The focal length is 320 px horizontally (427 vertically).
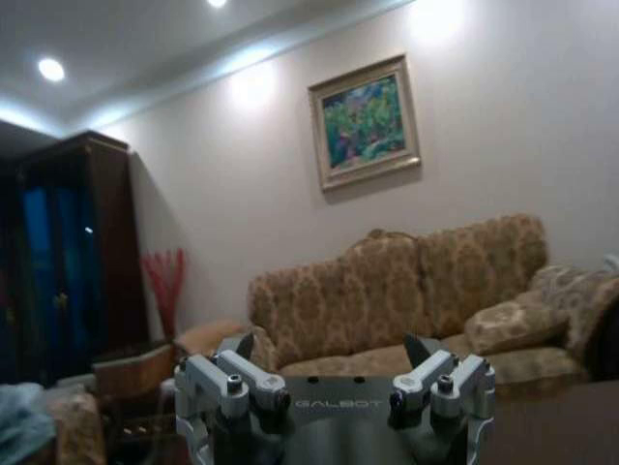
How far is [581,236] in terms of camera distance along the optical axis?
2211mm

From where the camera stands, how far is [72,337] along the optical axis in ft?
8.987

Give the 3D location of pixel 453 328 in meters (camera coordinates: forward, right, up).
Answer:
(2.018, 0.912, -0.440)

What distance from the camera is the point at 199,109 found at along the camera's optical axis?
2945mm

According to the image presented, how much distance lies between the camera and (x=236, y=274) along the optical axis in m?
2.825

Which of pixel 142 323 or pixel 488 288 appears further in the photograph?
pixel 142 323

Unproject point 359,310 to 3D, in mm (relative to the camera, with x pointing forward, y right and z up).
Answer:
(2217, 333, -383)

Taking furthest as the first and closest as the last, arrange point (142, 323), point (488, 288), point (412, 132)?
point (142, 323)
point (412, 132)
point (488, 288)

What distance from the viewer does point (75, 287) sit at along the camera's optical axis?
8.958ft

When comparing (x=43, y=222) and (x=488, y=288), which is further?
(x=43, y=222)

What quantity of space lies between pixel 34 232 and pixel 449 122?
3.696m

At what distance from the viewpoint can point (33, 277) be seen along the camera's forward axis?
2.849 metres

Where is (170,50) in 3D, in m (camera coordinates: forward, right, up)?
(2.843, -1.293, 1.282)

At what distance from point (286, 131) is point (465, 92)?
1456mm

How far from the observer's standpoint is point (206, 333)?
239.1 centimetres

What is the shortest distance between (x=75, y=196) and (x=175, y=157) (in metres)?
0.864

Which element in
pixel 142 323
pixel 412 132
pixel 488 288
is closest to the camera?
pixel 488 288

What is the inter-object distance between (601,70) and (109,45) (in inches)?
149.09

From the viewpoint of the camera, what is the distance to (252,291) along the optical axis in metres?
2.444

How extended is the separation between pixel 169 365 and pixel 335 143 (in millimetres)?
1821

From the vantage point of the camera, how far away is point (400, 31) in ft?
8.276

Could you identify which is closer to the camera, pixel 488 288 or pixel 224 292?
pixel 488 288

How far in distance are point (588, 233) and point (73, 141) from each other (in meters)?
4.118
